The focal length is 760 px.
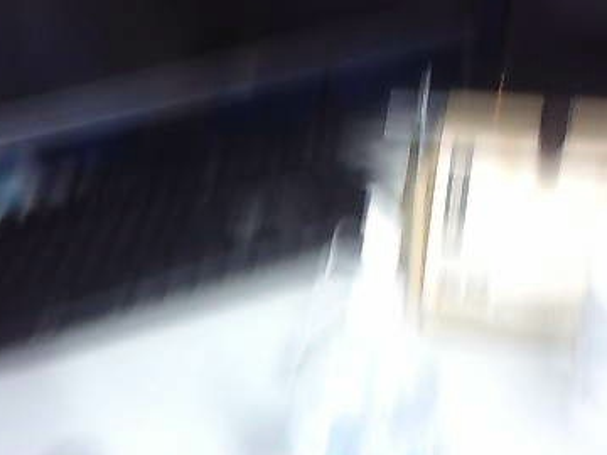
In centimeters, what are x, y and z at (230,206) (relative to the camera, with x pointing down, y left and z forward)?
(-1.8, 6.2, 64.2)

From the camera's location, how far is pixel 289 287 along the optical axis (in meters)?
0.63

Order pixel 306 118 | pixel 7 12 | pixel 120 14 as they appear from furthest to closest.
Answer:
pixel 306 118 > pixel 120 14 > pixel 7 12

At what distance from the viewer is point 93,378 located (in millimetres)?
533

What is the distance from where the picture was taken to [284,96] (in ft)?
2.53

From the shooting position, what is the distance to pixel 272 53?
2.093 ft

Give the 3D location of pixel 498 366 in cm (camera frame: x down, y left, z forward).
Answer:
(10.0, -14.1, 56.0)

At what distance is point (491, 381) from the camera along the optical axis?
0.55 meters

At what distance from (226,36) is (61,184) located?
0.20m

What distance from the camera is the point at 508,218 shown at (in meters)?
0.56

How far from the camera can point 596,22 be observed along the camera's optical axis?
31.43 inches

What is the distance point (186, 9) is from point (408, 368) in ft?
1.03

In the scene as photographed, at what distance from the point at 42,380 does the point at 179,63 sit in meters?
0.25

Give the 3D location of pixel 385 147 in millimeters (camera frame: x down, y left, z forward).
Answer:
(-88, -89, 830)

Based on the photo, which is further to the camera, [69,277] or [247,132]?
[247,132]

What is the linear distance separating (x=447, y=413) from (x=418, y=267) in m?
0.11

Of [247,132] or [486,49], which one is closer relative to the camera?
[247,132]

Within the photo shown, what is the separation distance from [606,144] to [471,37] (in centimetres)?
31.3

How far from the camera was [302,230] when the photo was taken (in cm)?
62.9

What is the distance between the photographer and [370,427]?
1.336 feet

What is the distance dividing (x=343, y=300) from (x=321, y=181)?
0.396ft

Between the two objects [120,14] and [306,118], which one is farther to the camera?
[306,118]

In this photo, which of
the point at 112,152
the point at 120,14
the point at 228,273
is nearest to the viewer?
the point at 120,14
